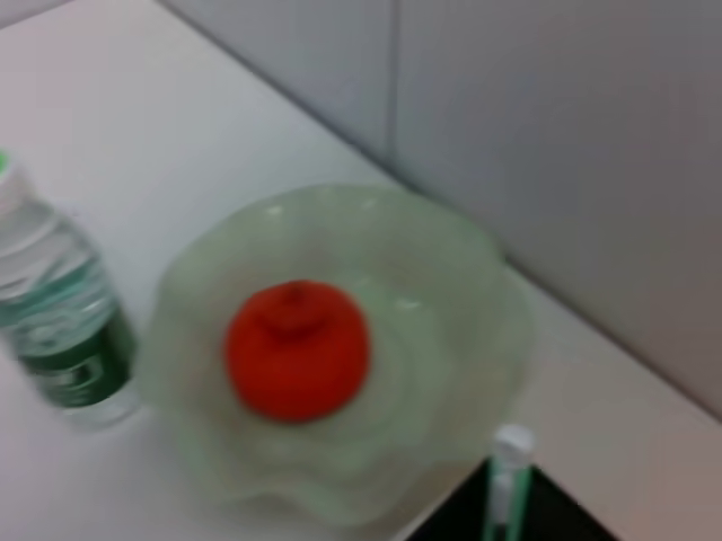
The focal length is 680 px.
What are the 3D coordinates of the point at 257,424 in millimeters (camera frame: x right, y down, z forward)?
(-65, 89, 400)

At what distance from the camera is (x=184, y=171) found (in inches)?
21.74

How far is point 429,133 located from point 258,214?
143 millimetres

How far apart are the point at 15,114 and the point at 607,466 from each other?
553mm

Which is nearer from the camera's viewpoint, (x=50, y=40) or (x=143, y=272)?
(x=143, y=272)

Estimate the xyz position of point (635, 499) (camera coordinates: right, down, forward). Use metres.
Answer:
(0.146, 0.125, 0.377)

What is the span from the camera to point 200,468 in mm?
375

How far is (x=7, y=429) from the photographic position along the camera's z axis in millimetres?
410

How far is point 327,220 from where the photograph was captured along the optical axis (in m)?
0.453

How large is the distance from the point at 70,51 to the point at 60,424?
41.1cm

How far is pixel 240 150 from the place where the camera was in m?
0.568

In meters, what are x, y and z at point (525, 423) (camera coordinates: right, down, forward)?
(0.093, 0.090, 0.407)

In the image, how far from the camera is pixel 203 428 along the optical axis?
1.258 ft

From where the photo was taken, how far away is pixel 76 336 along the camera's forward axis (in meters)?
0.343

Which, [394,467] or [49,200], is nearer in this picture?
[394,467]

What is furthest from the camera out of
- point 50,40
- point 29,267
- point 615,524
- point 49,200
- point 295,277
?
point 50,40

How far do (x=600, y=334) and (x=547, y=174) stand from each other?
0.113m

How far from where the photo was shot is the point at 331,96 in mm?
570

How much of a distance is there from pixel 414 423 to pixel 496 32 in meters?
0.232

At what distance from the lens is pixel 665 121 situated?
0.342 metres

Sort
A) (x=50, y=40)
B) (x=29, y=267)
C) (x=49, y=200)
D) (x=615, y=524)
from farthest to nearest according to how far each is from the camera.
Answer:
(x=50, y=40)
(x=49, y=200)
(x=615, y=524)
(x=29, y=267)

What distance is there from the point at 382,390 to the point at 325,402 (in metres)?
0.047

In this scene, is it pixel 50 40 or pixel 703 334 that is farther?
pixel 50 40
